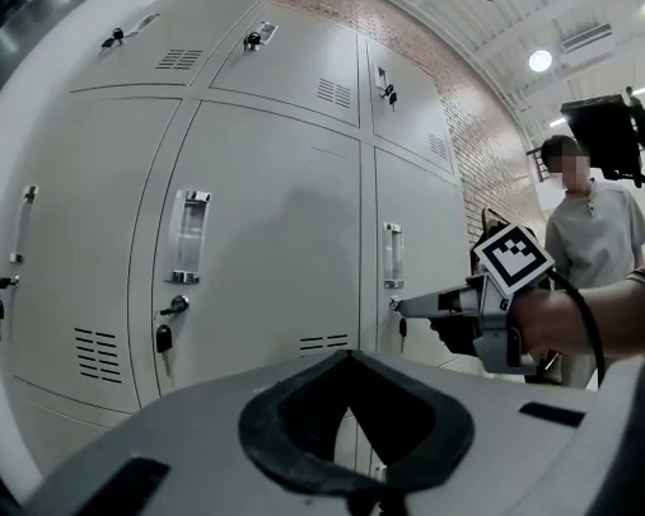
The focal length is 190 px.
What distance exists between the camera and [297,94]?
0.27 metres

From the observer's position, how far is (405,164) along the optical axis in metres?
0.34

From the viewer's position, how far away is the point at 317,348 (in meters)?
0.24

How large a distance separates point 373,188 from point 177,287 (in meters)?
0.30

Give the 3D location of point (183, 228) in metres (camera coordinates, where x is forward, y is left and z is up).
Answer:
(0.197, 0.158, 0.034)

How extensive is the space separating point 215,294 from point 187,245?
63mm

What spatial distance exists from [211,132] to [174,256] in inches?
6.47

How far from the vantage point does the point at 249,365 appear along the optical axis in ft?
0.67

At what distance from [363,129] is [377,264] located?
249mm

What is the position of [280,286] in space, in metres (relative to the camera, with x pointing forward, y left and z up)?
(0.230, 0.051, -0.034)

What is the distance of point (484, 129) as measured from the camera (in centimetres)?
160.2

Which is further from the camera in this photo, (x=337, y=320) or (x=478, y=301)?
(x=337, y=320)

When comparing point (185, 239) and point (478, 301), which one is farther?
point (185, 239)

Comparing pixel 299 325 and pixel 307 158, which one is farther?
pixel 307 158

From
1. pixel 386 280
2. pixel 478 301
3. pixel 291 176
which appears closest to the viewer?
pixel 478 301

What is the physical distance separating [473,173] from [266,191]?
1809 mm

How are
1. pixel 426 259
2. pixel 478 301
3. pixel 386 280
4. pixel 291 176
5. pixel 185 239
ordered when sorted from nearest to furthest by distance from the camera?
1. pixel 478 301
2. pixel 185 239
3. pixel 291 176
4. pixel 386 280
5. pixel 426 259

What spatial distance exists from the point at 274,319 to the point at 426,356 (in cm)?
28.6

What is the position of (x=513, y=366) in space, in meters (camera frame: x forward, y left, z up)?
(0.126, -0.196, -0.115)

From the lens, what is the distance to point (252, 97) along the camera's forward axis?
0.24 meters

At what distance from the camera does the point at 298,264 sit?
0.24 metres

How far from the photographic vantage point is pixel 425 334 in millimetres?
307

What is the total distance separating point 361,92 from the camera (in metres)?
0.32
